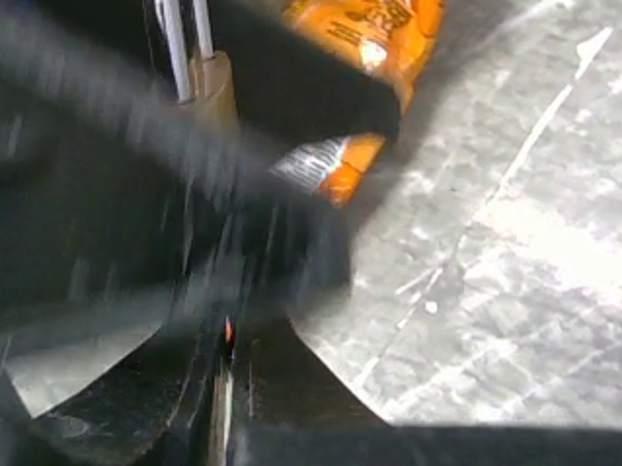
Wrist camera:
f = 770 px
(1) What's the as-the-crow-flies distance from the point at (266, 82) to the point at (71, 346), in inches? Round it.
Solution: Looks like 4 in.
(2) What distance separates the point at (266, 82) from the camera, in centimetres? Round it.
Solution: I'd estimate 17 cm.
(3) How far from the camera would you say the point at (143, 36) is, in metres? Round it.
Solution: About 0.17 m from the camera.
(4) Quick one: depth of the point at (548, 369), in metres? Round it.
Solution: Roughly 0.38 m.
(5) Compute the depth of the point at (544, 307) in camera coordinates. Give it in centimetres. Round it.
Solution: Around 39 cm.
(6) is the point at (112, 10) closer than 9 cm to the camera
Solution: no
